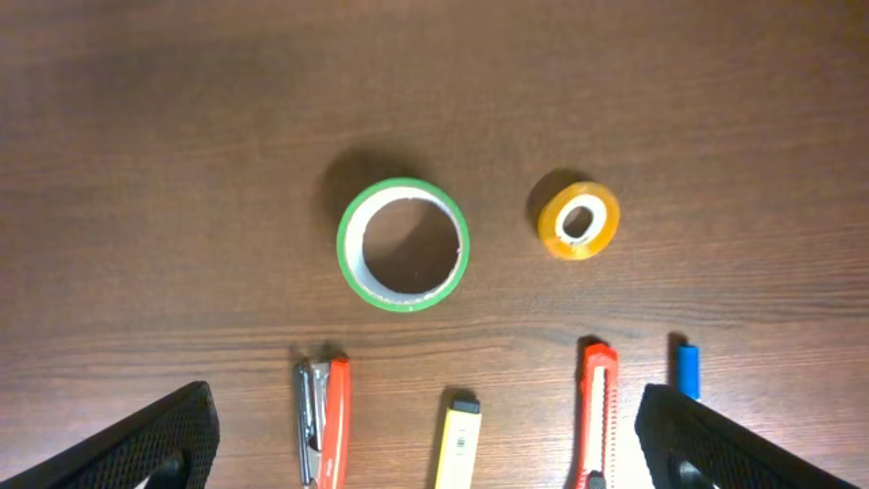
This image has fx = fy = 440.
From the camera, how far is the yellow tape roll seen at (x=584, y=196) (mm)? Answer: 319 millimetres
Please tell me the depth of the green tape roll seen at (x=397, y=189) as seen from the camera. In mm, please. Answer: 302 millimetres
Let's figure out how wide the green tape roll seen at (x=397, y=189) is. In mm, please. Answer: 88 millimetres
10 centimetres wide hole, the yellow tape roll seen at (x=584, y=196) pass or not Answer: yes
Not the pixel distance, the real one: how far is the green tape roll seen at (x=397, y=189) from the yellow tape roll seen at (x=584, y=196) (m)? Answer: 0.136 metres
